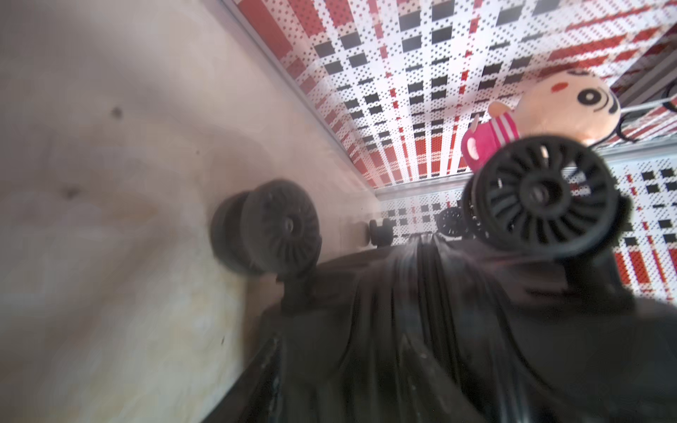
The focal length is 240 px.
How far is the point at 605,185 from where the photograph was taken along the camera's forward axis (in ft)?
0.32

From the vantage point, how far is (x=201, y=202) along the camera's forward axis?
5.20 inches

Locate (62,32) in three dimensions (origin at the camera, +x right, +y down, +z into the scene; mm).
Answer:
(-101, -60, 86)

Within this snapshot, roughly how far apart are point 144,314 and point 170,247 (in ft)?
0.09

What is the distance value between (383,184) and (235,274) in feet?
1.92

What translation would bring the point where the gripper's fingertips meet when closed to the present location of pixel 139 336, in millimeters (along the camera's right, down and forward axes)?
(-82, -2, 1)

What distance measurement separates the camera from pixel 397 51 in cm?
29.3

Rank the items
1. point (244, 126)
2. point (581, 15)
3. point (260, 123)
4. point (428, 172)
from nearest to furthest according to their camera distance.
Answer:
point (244, 126), point (260, 123), point (581, 15), point (428, 172)

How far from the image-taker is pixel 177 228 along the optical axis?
0.385ft

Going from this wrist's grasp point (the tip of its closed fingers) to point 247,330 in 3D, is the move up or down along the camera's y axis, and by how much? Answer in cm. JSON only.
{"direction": "down", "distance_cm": 2.3}

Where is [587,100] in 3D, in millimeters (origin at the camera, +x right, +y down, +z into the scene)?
(284, -118, 274)

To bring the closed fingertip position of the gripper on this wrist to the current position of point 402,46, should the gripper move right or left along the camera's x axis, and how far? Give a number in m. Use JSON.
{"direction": "right", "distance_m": 0.073}

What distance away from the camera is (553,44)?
287 mm

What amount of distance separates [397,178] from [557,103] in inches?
15.38

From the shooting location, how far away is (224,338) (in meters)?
0.13

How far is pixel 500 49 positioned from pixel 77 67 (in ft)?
1.27

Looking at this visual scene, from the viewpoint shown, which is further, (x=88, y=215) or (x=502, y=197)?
(x=502, y=197)

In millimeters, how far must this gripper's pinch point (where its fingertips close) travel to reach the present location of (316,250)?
61

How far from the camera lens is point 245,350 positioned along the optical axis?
148mm

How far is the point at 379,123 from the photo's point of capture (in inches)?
17.07

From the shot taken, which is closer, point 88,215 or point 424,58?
point 88,215

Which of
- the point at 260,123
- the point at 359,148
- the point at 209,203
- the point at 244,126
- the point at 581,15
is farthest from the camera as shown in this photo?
the point at 359,148

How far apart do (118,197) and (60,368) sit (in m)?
0.06

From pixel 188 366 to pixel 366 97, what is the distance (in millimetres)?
362

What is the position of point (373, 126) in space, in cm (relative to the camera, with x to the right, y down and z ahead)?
(5.9, -14.4, 44.1)

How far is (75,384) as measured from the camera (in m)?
0.08

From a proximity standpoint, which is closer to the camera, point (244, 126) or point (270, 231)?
point (270, 231)
